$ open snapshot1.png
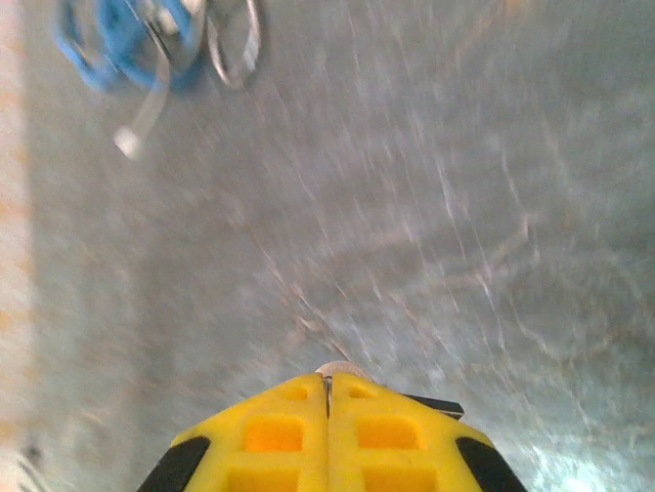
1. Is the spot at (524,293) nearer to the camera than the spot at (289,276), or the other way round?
The spot at (524,293).
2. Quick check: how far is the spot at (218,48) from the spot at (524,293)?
0.195m.
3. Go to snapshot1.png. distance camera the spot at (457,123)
0.135m.
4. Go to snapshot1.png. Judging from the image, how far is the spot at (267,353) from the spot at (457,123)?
0.139m.
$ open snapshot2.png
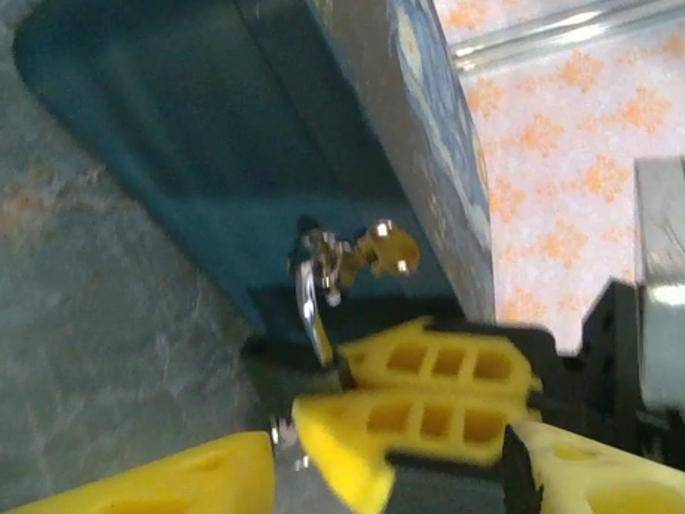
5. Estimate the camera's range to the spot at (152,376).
0.162m.
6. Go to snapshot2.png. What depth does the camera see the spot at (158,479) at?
0.076m.
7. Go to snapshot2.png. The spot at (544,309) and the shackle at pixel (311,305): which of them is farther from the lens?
The spot at (544,309).
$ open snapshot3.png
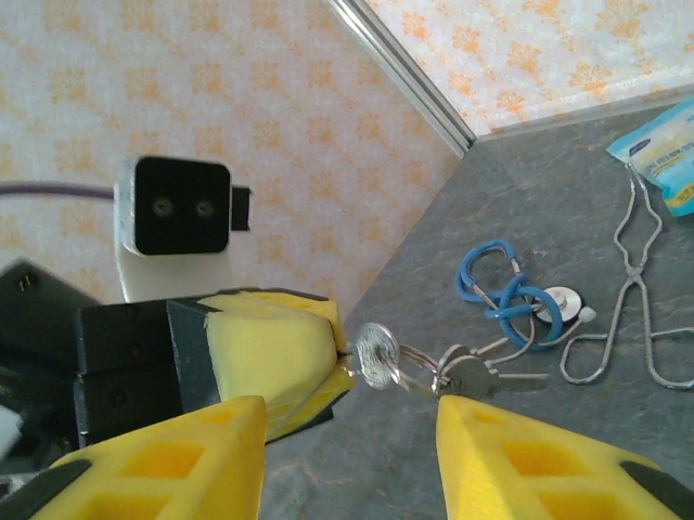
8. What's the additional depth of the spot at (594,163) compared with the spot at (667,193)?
0.123m.
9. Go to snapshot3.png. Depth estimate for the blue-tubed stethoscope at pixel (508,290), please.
0.420m.
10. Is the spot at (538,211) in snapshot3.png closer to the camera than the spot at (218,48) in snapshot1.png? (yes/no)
No.
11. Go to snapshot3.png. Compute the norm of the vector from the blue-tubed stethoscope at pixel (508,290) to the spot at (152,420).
0.350m.
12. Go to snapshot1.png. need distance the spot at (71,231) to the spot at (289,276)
0.299m.
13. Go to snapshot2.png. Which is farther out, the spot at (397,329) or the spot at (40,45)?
The spot at (397,329).
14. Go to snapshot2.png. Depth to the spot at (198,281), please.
0.186m.
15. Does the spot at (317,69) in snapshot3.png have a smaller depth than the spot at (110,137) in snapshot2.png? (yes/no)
No.
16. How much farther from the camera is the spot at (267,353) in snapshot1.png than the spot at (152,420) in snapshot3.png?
0.045m.
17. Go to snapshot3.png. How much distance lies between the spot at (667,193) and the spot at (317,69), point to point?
0.551m.
